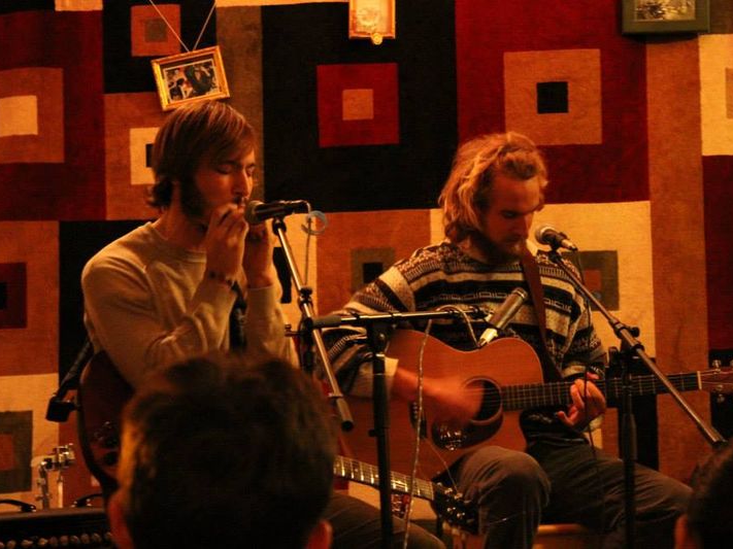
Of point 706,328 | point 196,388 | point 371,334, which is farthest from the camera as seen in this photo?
point 706,328

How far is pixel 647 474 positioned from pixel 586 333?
78cm

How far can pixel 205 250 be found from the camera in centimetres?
537

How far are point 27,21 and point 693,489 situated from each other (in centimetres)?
558

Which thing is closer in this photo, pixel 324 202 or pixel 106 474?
pixel 106 474

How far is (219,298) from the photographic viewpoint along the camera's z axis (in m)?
5.00

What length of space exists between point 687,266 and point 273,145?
1540 millimetres

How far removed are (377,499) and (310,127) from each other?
1.36 metres

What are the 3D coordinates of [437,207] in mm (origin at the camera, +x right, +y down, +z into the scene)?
(256, -241, 7593)

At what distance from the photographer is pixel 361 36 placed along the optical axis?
754 centimetres

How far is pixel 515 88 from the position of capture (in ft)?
24.9

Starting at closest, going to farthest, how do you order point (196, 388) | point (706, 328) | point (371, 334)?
point (196, 388) < point (371, 334) < point (706, 328)

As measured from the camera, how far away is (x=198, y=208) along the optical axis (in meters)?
5.44

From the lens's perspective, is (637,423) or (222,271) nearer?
(222,271)

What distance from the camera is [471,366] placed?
21.6 feet

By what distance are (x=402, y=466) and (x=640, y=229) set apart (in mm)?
1551

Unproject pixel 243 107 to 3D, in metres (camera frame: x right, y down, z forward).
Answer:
(-0.44, -0.60, 7.60)

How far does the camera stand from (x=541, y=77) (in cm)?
756

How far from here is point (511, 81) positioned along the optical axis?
7572mm

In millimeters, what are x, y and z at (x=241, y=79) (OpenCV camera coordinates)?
(-449, -701, 7603)

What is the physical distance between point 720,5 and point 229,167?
2.66m

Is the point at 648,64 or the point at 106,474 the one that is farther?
the point at 648,64

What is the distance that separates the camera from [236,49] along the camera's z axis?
7.60 meters
